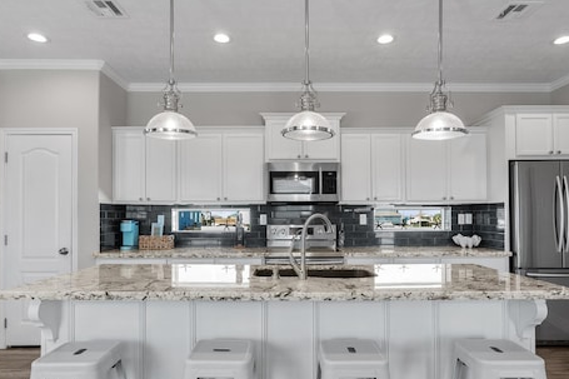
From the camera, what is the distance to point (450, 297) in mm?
1707

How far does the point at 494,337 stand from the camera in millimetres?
2116

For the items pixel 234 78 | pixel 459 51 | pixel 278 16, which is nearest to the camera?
pixel 278 16

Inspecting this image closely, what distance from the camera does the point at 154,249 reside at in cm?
426

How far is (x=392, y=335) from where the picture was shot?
2.11 m

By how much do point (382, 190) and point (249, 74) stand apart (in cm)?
191

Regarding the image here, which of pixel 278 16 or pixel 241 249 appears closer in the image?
pixel 278 16

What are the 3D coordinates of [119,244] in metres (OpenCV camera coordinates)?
(-1.88, 0.63, 4.54)

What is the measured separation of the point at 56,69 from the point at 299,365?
3.69 metres

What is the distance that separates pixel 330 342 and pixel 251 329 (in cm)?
44

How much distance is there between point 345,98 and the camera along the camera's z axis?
15.6 ft

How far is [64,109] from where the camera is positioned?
13.2 feet

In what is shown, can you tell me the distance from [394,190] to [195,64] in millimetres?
2471

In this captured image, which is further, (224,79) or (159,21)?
(224,79)

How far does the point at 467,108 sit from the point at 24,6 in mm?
4430

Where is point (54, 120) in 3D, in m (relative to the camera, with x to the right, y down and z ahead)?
(-2.26, -0.67, 4.01)

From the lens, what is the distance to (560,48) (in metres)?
3.71

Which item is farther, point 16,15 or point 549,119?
point 549,119

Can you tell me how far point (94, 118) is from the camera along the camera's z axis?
401 cm

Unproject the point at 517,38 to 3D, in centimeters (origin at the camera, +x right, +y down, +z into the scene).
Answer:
(200, -130, 349)

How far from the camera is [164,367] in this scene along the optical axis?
2.11 metres

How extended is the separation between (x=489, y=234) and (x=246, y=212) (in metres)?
2.72

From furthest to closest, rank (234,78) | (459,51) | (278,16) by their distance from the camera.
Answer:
(234,78)
(459,51)
(278,16)
